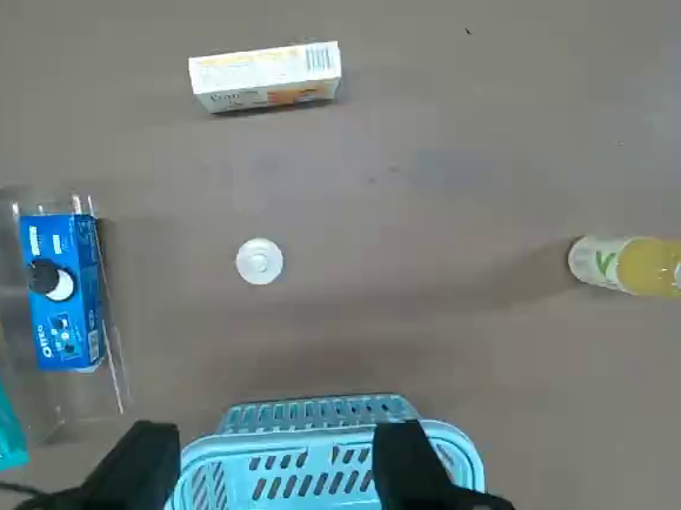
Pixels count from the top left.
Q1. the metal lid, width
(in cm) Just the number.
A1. 6.2

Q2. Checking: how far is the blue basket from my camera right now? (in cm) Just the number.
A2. 63.8

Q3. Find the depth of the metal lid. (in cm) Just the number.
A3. 58.2

